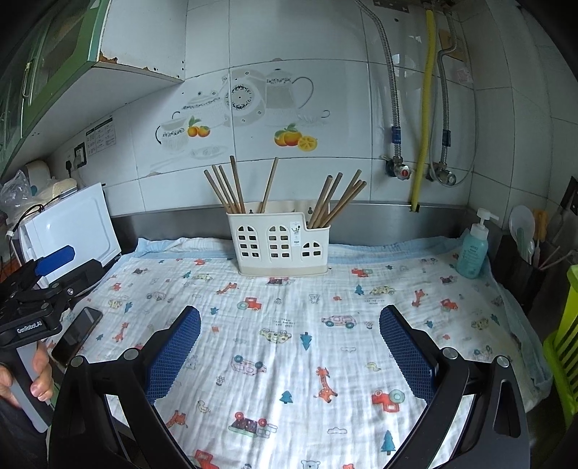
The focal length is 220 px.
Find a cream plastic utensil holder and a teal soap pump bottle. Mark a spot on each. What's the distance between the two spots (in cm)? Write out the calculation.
Cream plastic utensil holder: at (274, 243), depth ~ 42.7 cm
Teal soap pump bottle: at (474, 248), depth ~ 36.8 cm
Offset across the image ~ 44.3 cm
Depth offset = 42.7 - 36.8 = 5.9 cm
Straight-line distance = sqrt(offset across the image**2 + depth offset**2) = sqrt(44.3**2 + 5.9**2) = 44.7 cm
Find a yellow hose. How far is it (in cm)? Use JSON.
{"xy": [426, 90], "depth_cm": 32.4}
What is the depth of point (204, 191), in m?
0.557
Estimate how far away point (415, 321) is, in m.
0.317
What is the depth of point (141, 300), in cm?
39.5
